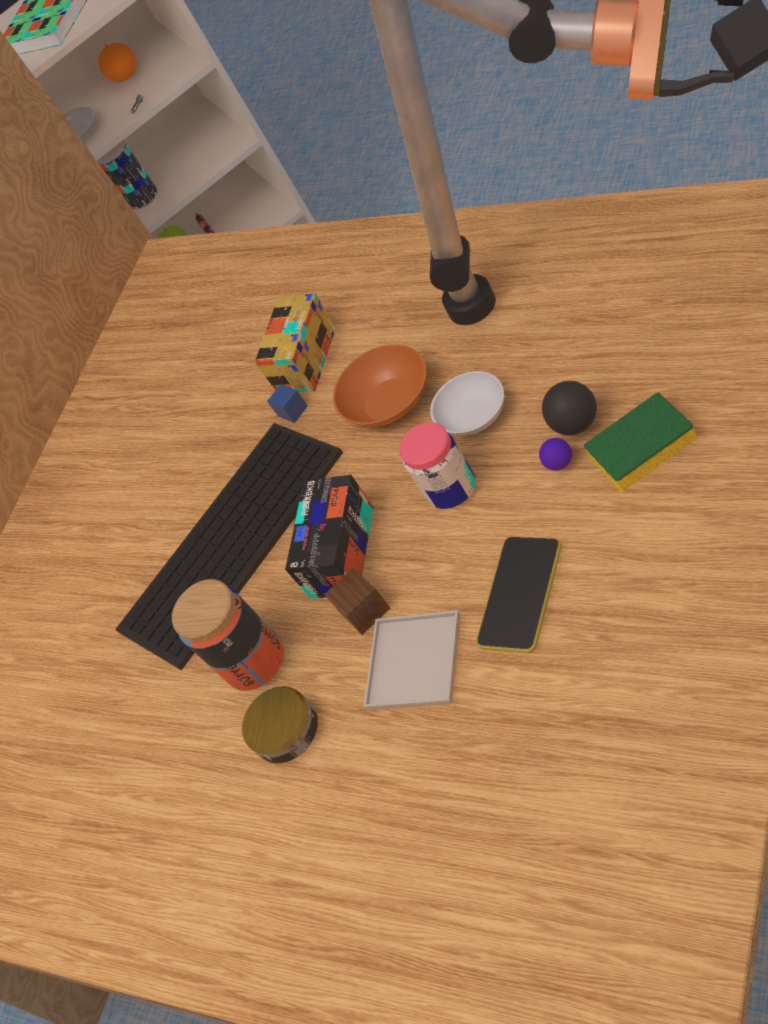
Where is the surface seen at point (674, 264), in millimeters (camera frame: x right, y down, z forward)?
(378, -322, 1646)

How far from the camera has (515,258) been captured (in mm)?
1771

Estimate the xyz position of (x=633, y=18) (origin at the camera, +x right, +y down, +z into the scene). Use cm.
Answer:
(27.1, -53.6, 137.4)

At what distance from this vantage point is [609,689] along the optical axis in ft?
4.402

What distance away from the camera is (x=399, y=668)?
57.45 inches

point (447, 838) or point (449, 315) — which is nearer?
point (447, 838)

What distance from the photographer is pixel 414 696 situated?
1.430 metres

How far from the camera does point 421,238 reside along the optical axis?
6.155 feet

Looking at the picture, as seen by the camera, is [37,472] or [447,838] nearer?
[447,838]

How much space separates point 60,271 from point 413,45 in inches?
31.36

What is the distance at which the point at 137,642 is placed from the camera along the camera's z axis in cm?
163.1

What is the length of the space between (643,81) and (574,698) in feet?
2.224

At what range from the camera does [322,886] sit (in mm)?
1346

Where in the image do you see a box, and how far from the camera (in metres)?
(296, 342), 1.743 metres

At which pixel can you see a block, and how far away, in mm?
[357, 601], 1481 mm

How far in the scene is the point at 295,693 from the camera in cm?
145.8

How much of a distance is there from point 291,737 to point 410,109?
2.406 ft

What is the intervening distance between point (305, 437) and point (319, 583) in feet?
0.861

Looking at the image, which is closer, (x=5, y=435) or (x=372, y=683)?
(x=372, y=683)
